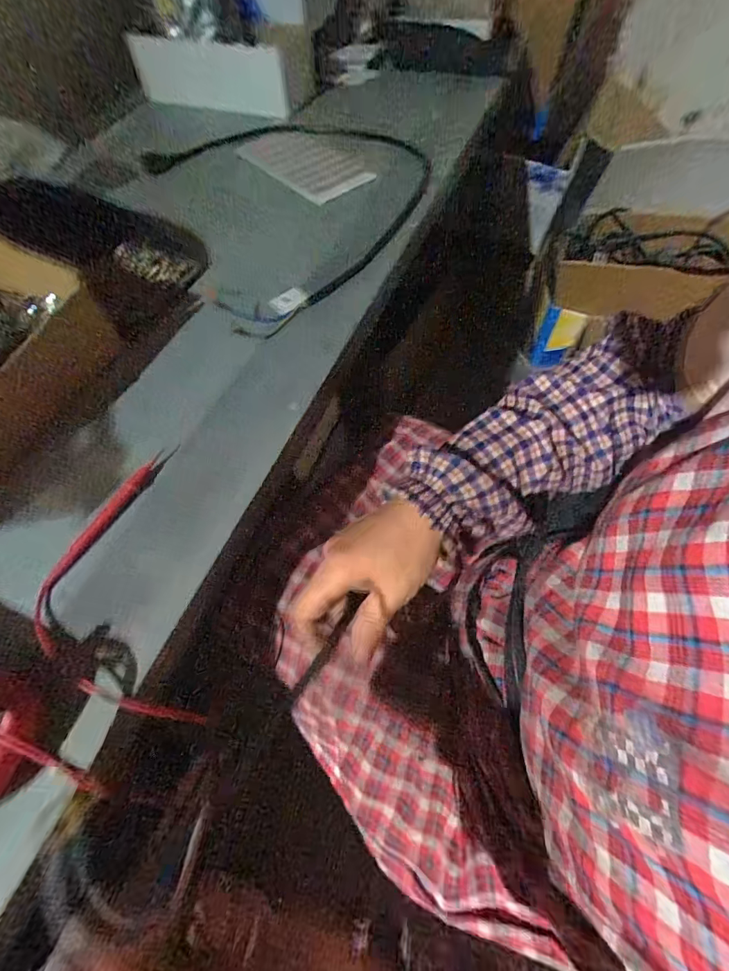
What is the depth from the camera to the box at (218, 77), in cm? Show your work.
Edge pixels: (135, 69), (287, 83)
Real size across the line of sight ≈ 27.4 cm
Apparent size = √((287 − 135)² + (83 − 69)²) = 153 px
Focal length ≈ 420 px
Depth = focal length × real size / apparent size = 420 × 27.4 / 153 = 75.2 cm
